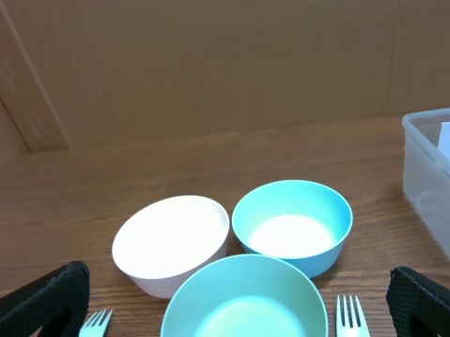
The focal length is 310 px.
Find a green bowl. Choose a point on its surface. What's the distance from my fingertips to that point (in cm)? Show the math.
Where the fingertips would meet: pixel (238, 277), depth ≈ 9.5 cm
Green bowl: pixel (250, 296), depth ≈ 27.4 cm
Ahead = object depth - fingertip depth = 27.4 - 9.5 = 17.9 cm
Right of the fingertips ≈ 0.9 cm
Down from the fingertips ≈ 8.1 cm
Distance = sqrt(ahead^2 + right^2 + down^2) = sqrt(17.9^2 + 0.9^2 + 8.1^2) = 19.7 cm
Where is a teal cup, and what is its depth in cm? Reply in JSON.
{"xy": [293, 215], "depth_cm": 37.2}
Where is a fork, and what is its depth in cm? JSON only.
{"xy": [95, 321], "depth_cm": 27.6}
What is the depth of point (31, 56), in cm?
55.7
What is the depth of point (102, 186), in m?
0.506
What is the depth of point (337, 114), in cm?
58.9
